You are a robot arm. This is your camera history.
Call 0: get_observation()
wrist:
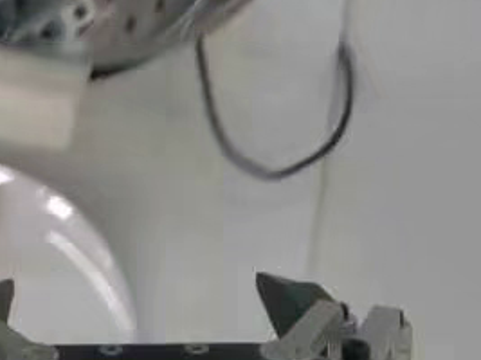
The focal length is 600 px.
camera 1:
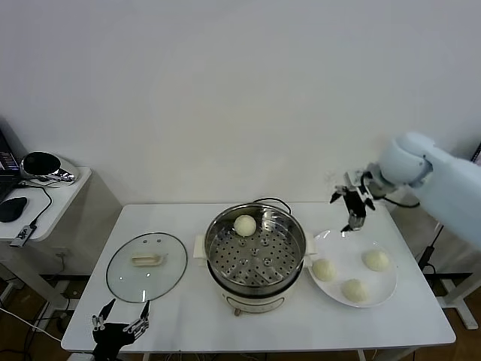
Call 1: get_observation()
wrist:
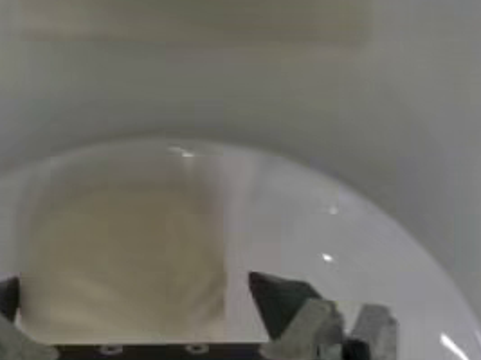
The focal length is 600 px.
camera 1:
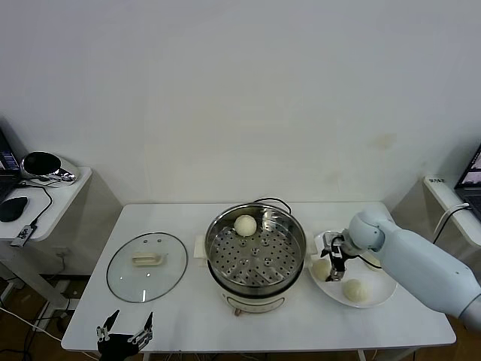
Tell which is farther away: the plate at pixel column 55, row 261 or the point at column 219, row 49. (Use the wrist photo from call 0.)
the point at column 219, row 49

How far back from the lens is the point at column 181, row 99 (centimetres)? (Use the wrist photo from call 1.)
approx. 26.1cm

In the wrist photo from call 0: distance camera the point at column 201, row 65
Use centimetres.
approx. 53.2cm

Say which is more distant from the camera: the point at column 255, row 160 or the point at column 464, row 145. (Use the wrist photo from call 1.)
the point at column 464, row 145

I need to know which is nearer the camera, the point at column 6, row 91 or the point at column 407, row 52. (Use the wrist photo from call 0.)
the point at column 6, row 91

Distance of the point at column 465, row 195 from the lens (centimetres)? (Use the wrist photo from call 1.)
approx. 31.5cm

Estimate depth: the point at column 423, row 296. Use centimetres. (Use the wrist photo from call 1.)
approx. 28.1cm

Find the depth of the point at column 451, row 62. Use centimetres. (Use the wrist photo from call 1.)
approx. 31.4cm

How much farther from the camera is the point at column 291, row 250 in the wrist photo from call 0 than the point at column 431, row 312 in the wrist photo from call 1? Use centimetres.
31.0cm

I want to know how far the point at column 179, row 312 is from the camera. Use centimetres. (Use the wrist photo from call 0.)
approx. 53.0cm

